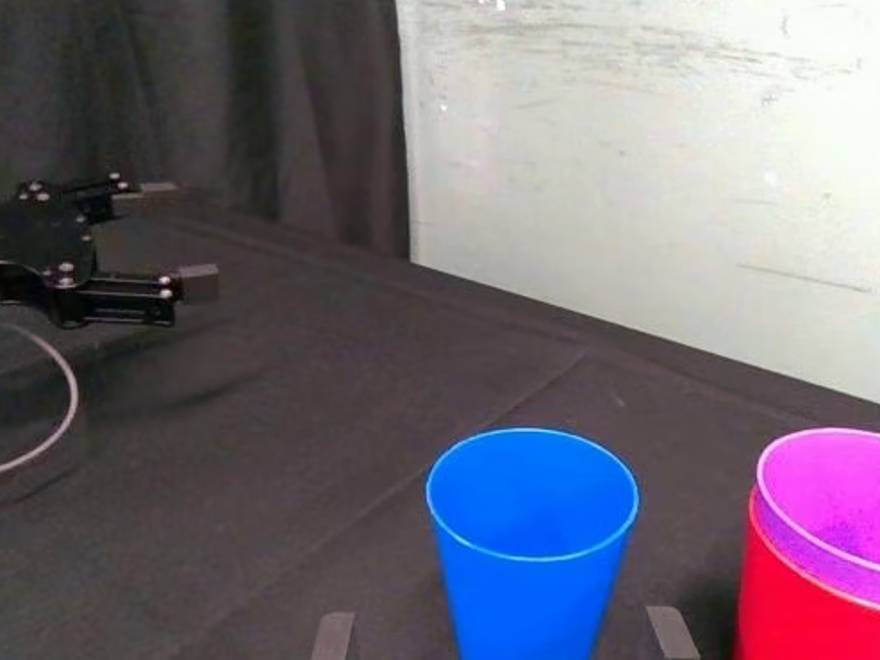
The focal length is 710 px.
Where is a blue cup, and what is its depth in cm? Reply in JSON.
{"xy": [532, 505], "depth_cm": 25.3}
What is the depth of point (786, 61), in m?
0.61
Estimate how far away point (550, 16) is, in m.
0.73
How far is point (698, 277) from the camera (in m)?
0.75
